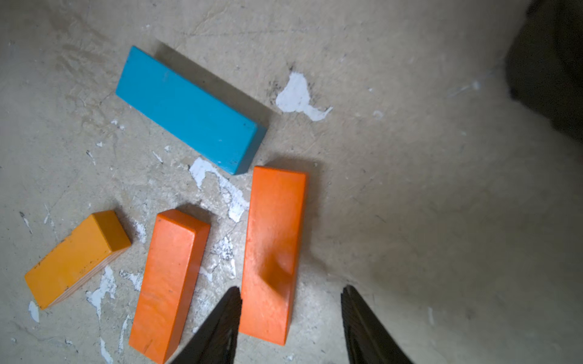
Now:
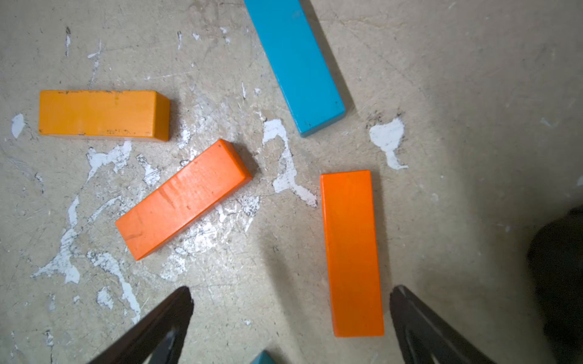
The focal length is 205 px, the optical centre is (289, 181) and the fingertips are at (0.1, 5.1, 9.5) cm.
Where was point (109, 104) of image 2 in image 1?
[69, 250]
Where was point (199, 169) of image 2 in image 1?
[158, 252]
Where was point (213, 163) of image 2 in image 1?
[165, 238]
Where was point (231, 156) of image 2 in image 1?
[174, 222]
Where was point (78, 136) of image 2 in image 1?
[69, 290]
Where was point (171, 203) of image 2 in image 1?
[155, 296]
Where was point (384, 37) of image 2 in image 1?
[233, 14]
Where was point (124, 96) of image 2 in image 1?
[74, 236]
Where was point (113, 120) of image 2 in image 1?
[79, 260]
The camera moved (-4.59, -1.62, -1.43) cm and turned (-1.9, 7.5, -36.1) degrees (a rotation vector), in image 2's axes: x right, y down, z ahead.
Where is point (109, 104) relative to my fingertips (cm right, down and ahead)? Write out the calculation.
In image 1: (69, 250)
Lens distortion: small
Without the rotation = (69, 250) rotated by (1.9, -7.5, 36.1) degrees = (6, 78)
Shift in x = 6 - 109 = -103 px
Pixels from centre = 6 - 289 = -283 px
Depth = (focal length * move right - pixels from centre * move ahead) / shift = (205 * (-4.59) - (-283) * (-1.43)) / (-103) = (-940.95 - 404.69) / (-103) = -1345.64 / (-103) = 13.1 cm
Right of the camera: about -11.6 cm
Down from the camera: about -4.6 cm
From the fingertips = (right, down, depth) - fingertips = (-11.6, -4.6, 13.1) - (0.1, 5.1, 9.5) = (-11.7, -9.7, 3.6) cm
If I closed now, would that point be between the fingertips? no
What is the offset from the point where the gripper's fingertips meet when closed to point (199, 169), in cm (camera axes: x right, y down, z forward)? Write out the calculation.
In image 1: (158, 252)
Lens distortion: small
Without the rotation = (158, 252) rotated by (1.9, -7.5, 36.1) degrees = (101, 144)
Shift in x = 101 - 199 = -98 px
Pixels from centre = 101 - 289 = -188 px
Depth = (focal length * move right - pixels from centre * move ahead) / shift = (205 * (-4.59) - (-188) * (-1.43)) / (-98) = (-940.95 - 268.84) / (-98) = -1209.79 / (-98) = 12.3 cm
Right of the camera = (x - centre x) * depth / focal length = (199 - 289) * 12.3 / 205 = -5.4 cm
Down from the camera = (y - centre y) * depth / focal length = (169 - 181) * 12.3 / 205 = -0.7 cm
From the fingertips = (right, down, depth) - fingertips = (-5.4, -0.7, 12.3) - (0.1, 5.1, 9.5) = (-5.5, -5.8, 2.8) cm
If I closed now, would that point be between the fingertips? no
